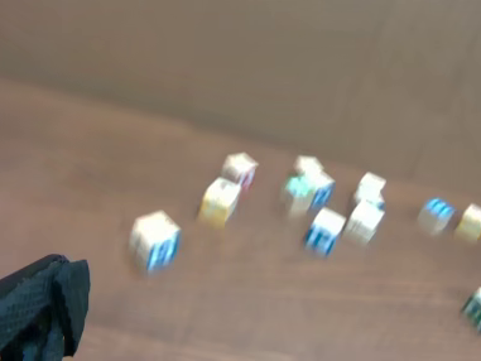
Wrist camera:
[request] Identify whether the pale wooden cube at column 222, row 192 is left or right of the gripper in the image.
[1] left [2] right
[reply] 1
[request] In image terms, is the whitish cube at column 155, row 230 left of the end effector?
[1] No [2] Yes
[reply] 2
[request] distance from camera to the pale wooden cube at column 222, row 192?
[1] 44 cm [2] 148 cm [3] 81 cm [4] 272 cm
[reply] 1
[request] Range to the whitish cube at column 155, row 230?
[1] 36 cm [2] 16 cm [3] 8 cm
[reply] 1
